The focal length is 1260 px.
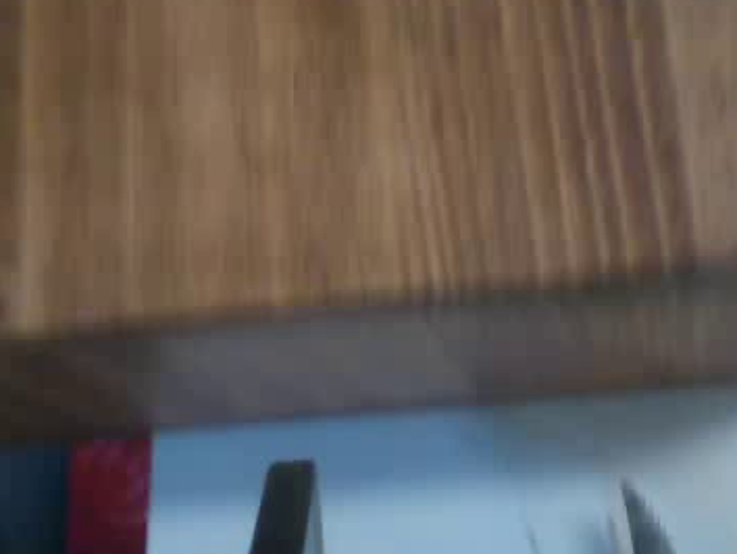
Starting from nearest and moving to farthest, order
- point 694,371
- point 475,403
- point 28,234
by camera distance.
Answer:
point 28,234 → point 694,371 → point 475,403

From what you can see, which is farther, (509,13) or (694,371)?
(694,371)

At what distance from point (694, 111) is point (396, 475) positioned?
0.177 m

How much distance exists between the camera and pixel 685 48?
266 mm

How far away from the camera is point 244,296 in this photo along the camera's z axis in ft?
0.900

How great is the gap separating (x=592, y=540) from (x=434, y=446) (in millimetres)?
56

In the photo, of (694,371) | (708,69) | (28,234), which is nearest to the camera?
(708,69)

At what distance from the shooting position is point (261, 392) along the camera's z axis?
35.4 centimetres

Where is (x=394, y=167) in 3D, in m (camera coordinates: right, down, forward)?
(0.006, -0.024, 0.271)

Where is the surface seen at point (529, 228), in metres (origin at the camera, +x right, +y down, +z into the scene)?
(0.033, -0.010, 0.261)

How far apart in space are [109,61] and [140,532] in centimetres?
39.1

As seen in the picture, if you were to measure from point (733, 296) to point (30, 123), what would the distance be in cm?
16.6

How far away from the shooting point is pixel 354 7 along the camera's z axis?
11.23 inches

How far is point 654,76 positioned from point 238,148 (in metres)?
0.092

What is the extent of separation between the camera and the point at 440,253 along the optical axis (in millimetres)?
264

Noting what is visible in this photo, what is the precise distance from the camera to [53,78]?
0.976 feet

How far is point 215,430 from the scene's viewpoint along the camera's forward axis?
0.412 metres

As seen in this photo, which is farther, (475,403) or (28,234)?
(475,403)

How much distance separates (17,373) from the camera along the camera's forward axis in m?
0.319

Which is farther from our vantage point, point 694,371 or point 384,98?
point 694,371

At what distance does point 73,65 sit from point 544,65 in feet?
0.363

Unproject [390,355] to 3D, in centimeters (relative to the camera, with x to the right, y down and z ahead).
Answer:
(0.6, 2.0, 31.8)

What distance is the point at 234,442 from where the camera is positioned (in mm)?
412
